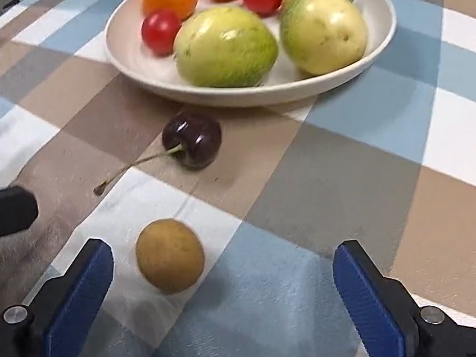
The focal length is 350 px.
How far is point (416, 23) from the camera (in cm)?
24.3
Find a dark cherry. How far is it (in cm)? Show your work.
Pixel: (194, 132)
Edge pixels: (172, 118), (216, 157)
Span in pixels = √((216 - 172)² + (157 - 118)²) = 59 px
True span ≈ 2.9 cm
Distance from the camera = focal length × true span / span in pixels = 350 × 2.9 / 59 = 17.2 cm
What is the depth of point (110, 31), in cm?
23.5
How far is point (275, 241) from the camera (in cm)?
14.8
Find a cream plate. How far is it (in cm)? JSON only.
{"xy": [138, 53], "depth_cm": 24.5}
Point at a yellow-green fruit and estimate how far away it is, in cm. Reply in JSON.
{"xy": [222, 48], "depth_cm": 16.9}
